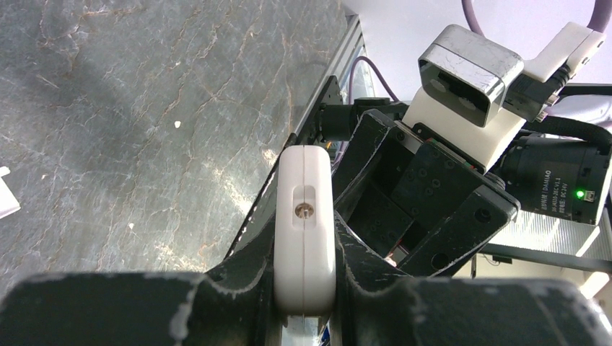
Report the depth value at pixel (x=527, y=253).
375 cm
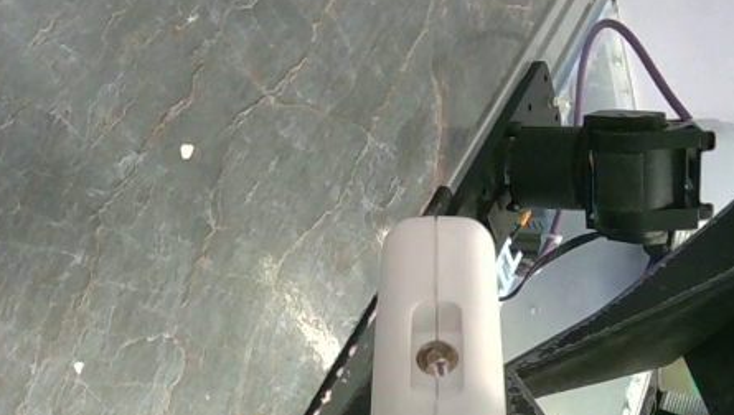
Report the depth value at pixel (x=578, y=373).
18 cm
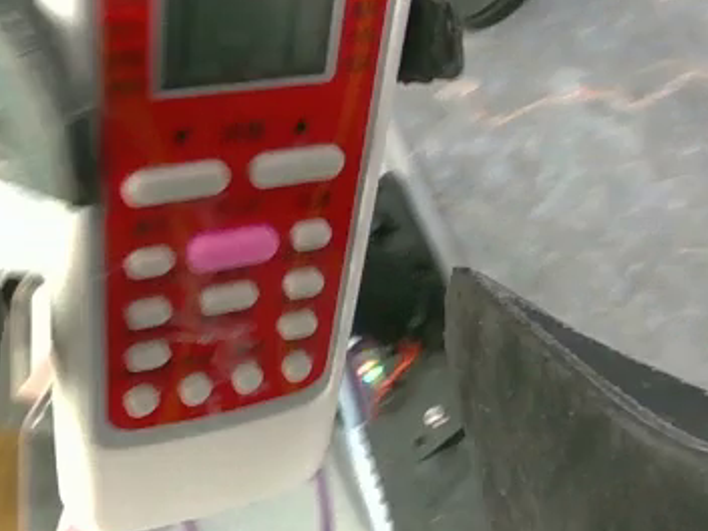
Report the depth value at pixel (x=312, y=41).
12 cm
